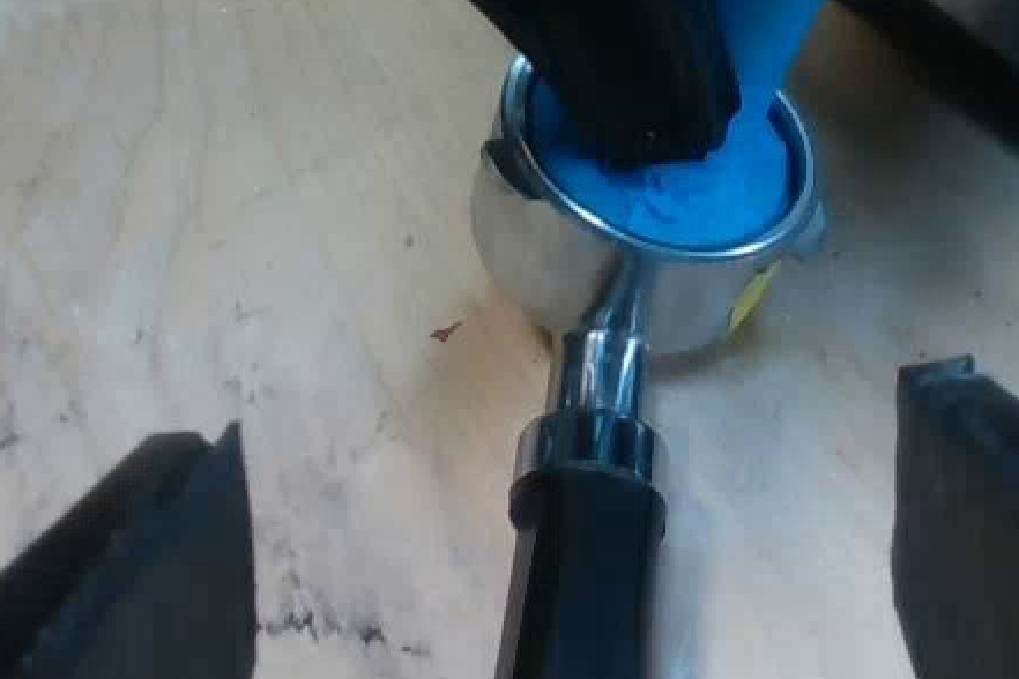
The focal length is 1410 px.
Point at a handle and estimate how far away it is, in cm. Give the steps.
Pixel: (592, 523)
Opposite edges: (511, 586), (649, 600)
Span in the image = √((649 − 511)² + (600 − 586)²) = 139 px
Real span ≈ 2.1 cm
Distance from the camera = focal length × real span / span in the image = 1410 × 2.1 / 139 = 21.3 cm
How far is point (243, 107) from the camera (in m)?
0.31
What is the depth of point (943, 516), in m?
0.11
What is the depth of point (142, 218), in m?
0.29
